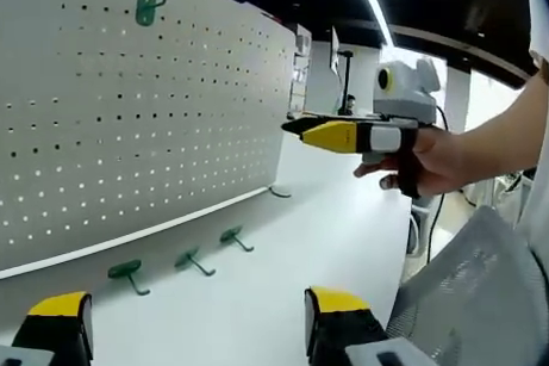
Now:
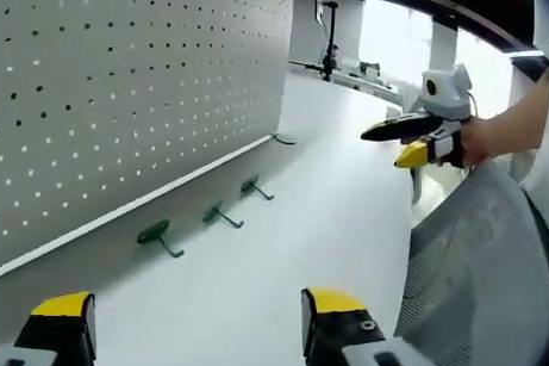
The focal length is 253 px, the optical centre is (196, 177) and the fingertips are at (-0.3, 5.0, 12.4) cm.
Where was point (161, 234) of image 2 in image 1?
[132, 273]
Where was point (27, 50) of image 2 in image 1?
[30, 89]
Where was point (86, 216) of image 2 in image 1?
[68, 245]
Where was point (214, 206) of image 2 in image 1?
[189, 253]
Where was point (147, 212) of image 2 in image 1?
[127, 250]
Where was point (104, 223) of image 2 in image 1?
[89, 253]
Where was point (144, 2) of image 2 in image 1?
[137, 54]
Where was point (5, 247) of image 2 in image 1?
out of view
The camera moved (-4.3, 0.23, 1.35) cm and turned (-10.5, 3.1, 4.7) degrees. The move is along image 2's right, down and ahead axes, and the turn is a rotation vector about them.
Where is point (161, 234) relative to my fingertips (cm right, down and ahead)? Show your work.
In image 1: (132, 273)
Lens distortion: too large to triangulate
Depth ≈ 29.3 cm
Right of the camera ≈ -4.1 cm
Down from the camera ≈ 6.8 cm
Offset = (right, down, depth) - fingertips = (-4.1, 6.8, 29.3) - (-0.3, 5.0, 12.4) = (-3.8, 1.8, 16.9) cm
Would closing now pinch that exact spot? no
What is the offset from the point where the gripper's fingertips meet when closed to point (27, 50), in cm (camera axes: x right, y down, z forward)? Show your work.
In image 1: (30, 89)
Lens distortion: too large to triangulate
Depth ≈ 16.1 cm
Right of the camera ≈ -14.5 cm
Down from the camera ≈ -10.9 cm
Offset = (right, down, depth) - fingertips = (-14.5, -10.9, 16.1) - (-0.3, 5.0, 12.4) = (-14.2, -15.9, 3.7) cm
Would closing now pinch that exact spot? no
